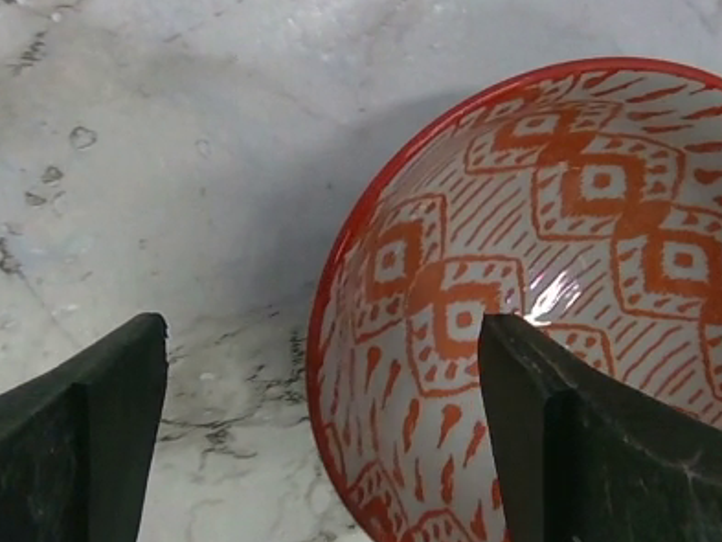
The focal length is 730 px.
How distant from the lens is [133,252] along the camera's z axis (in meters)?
0.182

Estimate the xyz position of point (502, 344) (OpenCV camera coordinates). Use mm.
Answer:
(25, 13, 128)

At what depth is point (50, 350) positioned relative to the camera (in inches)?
7.31

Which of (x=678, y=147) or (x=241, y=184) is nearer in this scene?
(x=678, y=147)

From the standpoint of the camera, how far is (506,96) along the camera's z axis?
0.129m

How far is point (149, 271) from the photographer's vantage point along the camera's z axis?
0.605 ft

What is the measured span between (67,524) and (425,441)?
3.99 inches

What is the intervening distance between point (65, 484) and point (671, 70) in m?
0.122

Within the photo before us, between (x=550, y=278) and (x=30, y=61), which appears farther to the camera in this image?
(x=550, y=278)

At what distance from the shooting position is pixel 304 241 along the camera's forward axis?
0.189m

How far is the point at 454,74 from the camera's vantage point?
183mm

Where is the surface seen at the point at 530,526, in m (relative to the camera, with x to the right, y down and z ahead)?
(0.026, 0.039, 0.113)

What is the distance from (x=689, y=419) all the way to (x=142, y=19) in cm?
14.3

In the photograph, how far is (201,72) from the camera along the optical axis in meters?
0.173

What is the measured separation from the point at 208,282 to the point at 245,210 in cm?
2.1

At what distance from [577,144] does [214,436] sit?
0.400 ft

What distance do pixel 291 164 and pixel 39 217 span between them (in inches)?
2.49

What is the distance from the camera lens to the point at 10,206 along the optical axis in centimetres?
17.4

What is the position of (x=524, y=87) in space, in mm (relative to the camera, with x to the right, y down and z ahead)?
(29, -33, 128)

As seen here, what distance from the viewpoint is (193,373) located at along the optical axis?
0.194m
